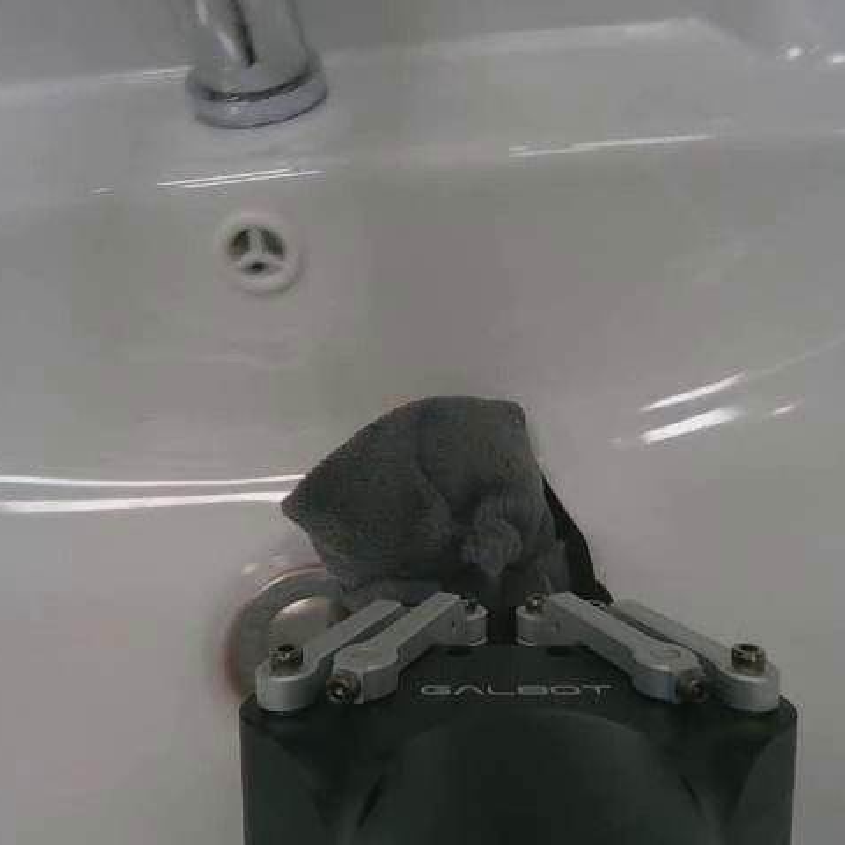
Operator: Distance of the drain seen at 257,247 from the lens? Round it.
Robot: Approximately 23 centimetres.
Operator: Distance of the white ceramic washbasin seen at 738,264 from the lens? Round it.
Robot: Approximately 24 centimetres.
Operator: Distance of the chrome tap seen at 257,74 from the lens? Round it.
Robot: Approximately 24 centimetres.
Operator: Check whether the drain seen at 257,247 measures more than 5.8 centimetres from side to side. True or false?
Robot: false
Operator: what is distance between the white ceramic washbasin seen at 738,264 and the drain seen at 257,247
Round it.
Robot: Looks like 17 centimetres.
